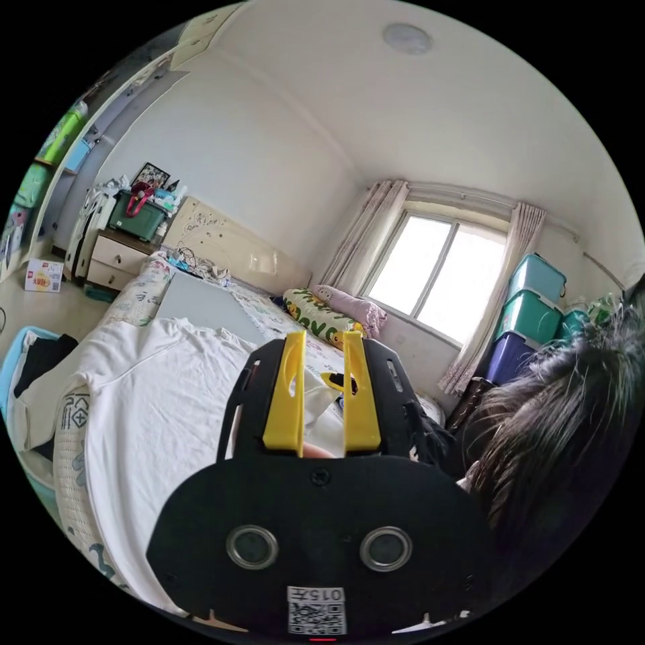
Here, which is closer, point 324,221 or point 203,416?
point 203,416

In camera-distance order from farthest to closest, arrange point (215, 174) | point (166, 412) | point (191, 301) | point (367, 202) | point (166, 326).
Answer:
point (367, 202), point (215, 174), point (191, 301), point (166, 326), point (166, 412)

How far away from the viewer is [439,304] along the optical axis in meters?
2.859

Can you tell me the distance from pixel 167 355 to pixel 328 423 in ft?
2.028

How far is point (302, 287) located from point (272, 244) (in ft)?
4.046

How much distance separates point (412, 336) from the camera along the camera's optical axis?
2815mm

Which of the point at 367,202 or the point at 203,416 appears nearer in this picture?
the point at 203,416

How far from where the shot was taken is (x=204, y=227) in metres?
2.426

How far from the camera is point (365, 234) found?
3.601 m

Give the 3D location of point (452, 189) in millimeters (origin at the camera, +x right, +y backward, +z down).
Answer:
(2669, -2732, -2878)

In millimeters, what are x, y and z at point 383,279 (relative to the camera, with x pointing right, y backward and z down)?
(1220, -3663, -1002)

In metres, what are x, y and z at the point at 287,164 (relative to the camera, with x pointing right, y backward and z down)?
(-0.717, -2.798, -3.183)

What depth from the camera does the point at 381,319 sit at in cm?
285.4

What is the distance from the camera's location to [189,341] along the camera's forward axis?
655 millimetres

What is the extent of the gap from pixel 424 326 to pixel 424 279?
0.980m

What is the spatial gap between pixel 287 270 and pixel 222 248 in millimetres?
1463

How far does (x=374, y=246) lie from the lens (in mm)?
3477

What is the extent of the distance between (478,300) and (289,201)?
152.65 inches

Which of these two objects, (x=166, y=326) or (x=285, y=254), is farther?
(x=285, y=254)

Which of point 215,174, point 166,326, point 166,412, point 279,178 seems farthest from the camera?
point 279,178

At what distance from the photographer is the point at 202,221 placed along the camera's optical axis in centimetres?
236.6

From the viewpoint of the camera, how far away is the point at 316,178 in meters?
3.298

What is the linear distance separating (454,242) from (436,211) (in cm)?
91.4
